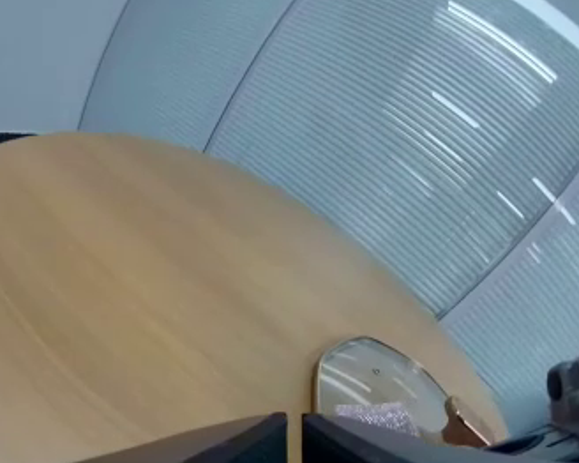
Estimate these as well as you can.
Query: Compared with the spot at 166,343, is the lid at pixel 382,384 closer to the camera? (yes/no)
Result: no
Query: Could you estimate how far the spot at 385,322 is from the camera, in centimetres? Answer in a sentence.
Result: Measured from the camera, the spot at 385,322 is 44.2 cm away.
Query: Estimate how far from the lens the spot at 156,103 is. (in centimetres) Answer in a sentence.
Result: From the viewpoint of this photo, the spot at 156,103 is 112.4 cm away.
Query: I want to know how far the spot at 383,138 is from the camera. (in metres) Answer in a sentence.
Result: The distance from the camera to the spot at 383,138 is 0.783 m.
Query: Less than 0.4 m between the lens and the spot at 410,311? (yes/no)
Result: no
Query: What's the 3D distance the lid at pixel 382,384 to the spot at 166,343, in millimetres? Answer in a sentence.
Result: The spot at 166,343 lies at a distance from the lid at pixel 382,384 of about 246 mm.
